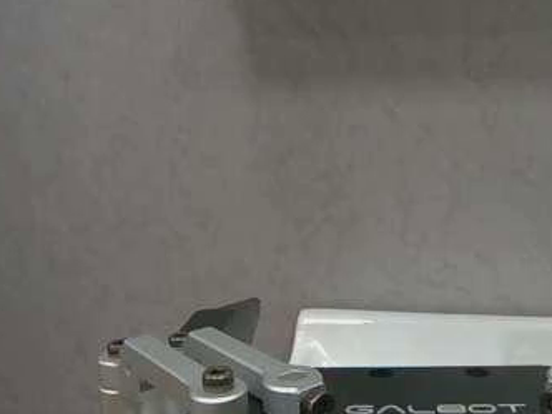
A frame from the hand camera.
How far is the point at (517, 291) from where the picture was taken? 0.652 m
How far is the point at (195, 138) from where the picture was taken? 0.696 m
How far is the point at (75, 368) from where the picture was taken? 0.817 m
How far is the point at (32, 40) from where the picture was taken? 0.713 m
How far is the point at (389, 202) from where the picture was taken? 0.660 m
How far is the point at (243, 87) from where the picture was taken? 0.666 m
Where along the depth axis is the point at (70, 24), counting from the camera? 0.697 m
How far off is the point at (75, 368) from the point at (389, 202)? 0.425 m
